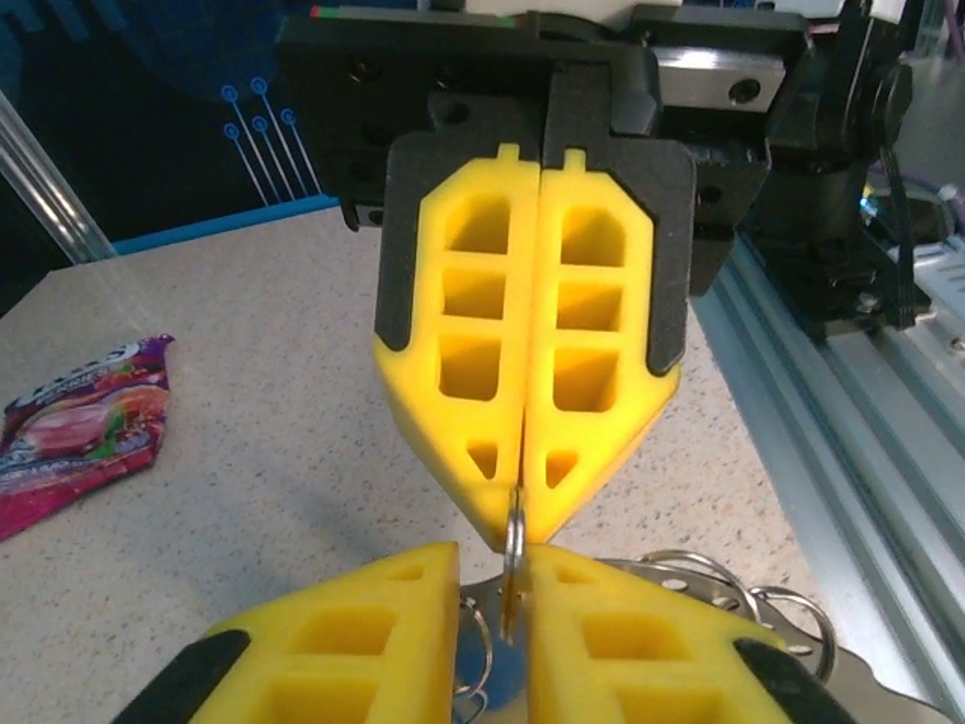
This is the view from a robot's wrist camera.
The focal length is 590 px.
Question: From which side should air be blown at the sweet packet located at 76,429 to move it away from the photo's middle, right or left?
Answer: right

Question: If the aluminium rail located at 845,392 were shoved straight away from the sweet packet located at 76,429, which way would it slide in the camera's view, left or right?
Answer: right

